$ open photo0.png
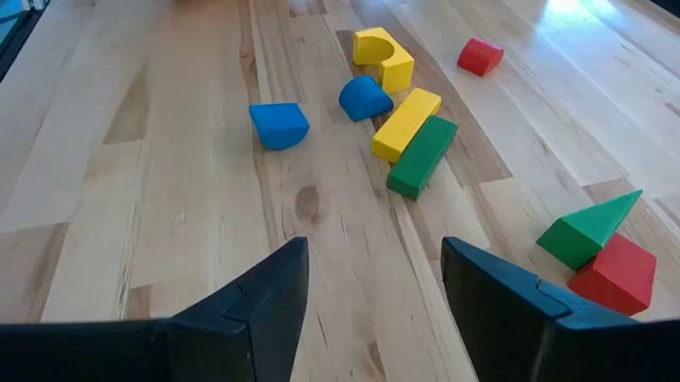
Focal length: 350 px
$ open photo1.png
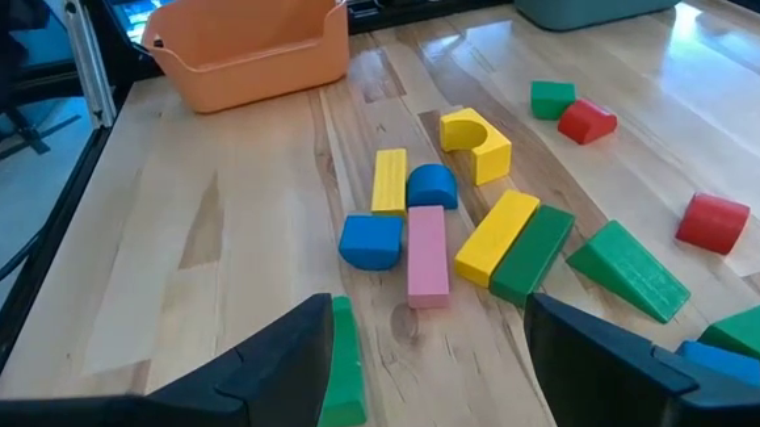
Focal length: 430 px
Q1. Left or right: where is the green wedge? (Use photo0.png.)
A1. right

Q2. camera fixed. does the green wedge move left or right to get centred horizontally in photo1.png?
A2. left

